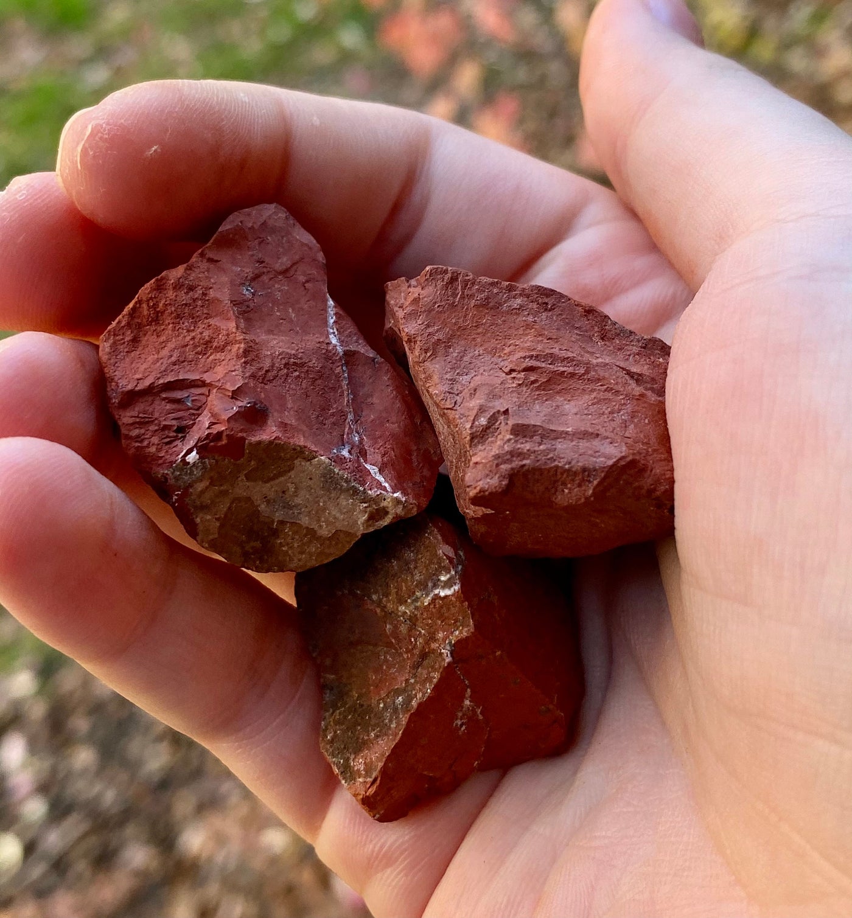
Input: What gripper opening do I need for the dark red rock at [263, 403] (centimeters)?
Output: ~3.1 centimeters
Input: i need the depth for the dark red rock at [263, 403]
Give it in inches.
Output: ~5.1 inches
